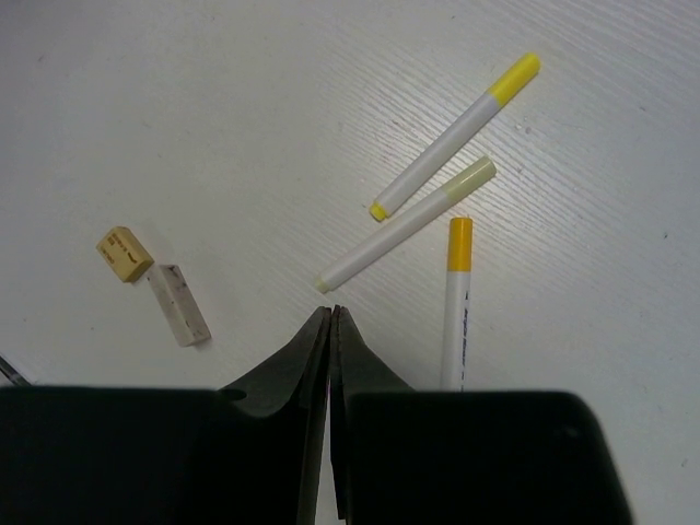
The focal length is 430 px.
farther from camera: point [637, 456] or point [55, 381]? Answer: point [55, 381]
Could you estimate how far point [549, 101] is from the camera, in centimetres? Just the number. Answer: 23.5
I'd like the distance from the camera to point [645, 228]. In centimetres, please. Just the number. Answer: 22.5
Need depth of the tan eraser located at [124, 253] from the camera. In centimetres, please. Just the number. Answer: 28.2
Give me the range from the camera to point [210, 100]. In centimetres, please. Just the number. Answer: 28.1
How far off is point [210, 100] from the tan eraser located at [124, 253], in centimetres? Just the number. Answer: 11.6
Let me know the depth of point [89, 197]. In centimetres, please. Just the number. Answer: 30.2
